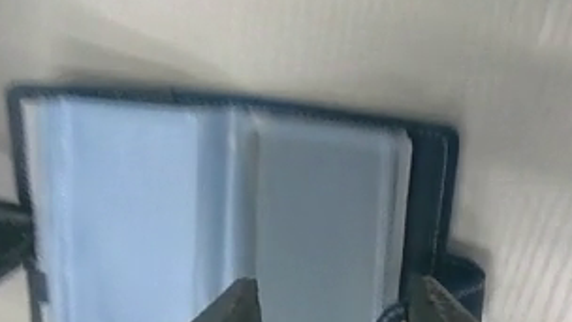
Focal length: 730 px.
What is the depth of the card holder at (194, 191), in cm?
26.0
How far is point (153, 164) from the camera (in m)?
0.252
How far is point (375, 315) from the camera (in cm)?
24.0
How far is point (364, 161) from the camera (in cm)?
23.1
